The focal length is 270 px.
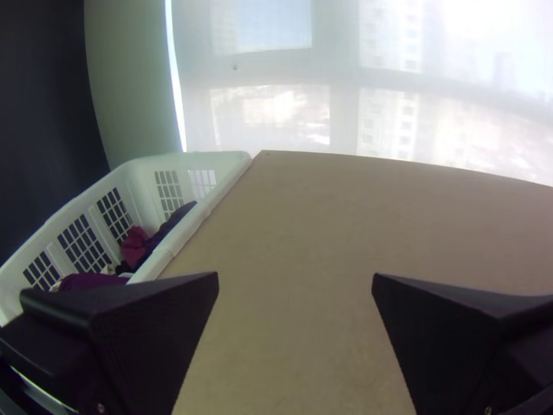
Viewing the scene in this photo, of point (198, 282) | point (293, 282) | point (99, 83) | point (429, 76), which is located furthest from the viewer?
point (99, 83)

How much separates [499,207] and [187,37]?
0.939 metres

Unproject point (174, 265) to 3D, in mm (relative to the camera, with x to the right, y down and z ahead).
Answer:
(-124, 69, 299)

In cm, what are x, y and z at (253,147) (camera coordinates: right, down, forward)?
(-7.6, -19.4, 83.6)

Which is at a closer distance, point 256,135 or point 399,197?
point 399,197

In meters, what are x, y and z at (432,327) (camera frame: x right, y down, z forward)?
(0.044, 0.034, 0.061)

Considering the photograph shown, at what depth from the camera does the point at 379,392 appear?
154 mm

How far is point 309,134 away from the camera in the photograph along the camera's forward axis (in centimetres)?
75.6

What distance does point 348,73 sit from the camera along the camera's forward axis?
2.068ft

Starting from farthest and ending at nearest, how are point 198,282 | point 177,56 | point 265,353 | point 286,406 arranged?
point 177,56 → point 265,353 → point 286,406 → point 198,282

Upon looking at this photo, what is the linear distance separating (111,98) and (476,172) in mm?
1328

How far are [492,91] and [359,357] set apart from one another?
0.776 metres

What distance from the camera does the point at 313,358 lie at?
189mm

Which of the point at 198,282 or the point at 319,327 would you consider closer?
the point at 198,282

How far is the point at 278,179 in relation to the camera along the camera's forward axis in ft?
1.539

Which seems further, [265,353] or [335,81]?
[335,81]

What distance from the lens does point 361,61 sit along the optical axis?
0.605 m

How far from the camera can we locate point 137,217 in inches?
27.16

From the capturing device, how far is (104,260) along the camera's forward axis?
57.4 centimetres

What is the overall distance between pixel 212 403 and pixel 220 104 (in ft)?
2.623

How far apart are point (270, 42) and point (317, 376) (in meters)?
0.753

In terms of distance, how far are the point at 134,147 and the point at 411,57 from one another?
3.599 ft

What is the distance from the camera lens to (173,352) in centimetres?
7.0
